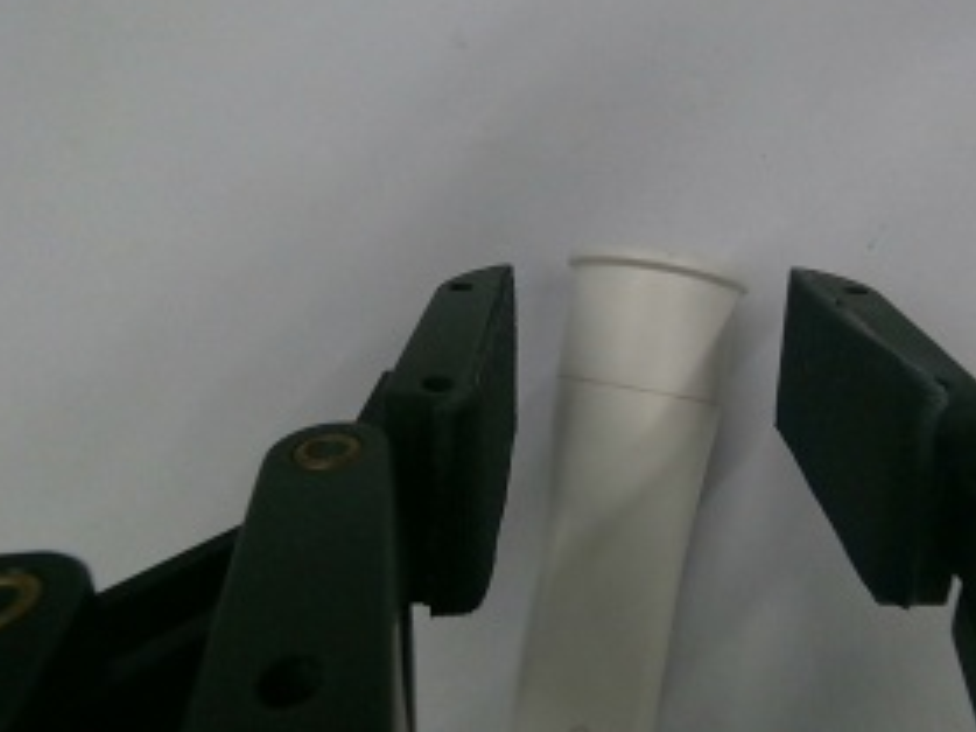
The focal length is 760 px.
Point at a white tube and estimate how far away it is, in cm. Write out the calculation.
Location: (638, 464)
Edge pixels: (554, 496), (693, 515)
Size in the image = sqrt((693 - 554)**2 + (515 - 496)**2) = 140 px
Actual size ~ 1.7 cm
Distance = focal length * actual size / size in the image = 760 * 1.7 / 140 = 9.2 cm
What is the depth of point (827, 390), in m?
0.092
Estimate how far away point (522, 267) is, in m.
0.130
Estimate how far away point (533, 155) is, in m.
0.132
